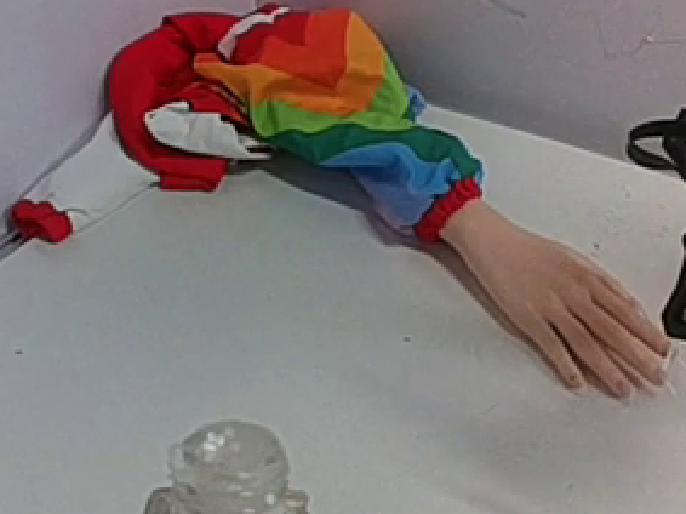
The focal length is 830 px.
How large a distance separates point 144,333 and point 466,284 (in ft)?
0.796

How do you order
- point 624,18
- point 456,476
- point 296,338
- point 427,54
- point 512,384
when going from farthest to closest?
point 427,54
point 624,18
point 296,338
point 512,384
point 456,476

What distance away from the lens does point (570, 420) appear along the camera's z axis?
1.702 feet

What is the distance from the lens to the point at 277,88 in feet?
2.324

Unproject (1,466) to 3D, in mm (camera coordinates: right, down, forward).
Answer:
(-217, 140, 492)

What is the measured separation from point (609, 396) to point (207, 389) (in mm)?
270

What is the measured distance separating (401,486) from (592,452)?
123mm

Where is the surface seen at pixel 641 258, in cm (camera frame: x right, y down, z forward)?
(24.0, 0.4, 63.7)

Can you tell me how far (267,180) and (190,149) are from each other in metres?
0.075

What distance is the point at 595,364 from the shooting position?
1.772 ft

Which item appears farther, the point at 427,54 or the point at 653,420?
the point at 427,54

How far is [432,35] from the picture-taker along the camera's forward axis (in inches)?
32.34

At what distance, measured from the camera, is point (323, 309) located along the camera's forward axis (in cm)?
60.6

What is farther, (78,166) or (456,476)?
(78,166)

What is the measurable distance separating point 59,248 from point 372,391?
0.302 meters

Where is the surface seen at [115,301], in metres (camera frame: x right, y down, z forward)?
(-0.174, 0.036, 0.615)

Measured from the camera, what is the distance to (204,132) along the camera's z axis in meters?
0.707

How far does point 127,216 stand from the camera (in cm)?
69.9

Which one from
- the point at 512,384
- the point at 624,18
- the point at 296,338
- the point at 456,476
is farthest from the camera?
the point at 624,18

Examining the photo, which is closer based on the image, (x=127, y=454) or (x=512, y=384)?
(x=127, y=454)

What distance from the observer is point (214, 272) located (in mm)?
640

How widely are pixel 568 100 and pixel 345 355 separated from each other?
0.372 m

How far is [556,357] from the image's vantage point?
54.9cm
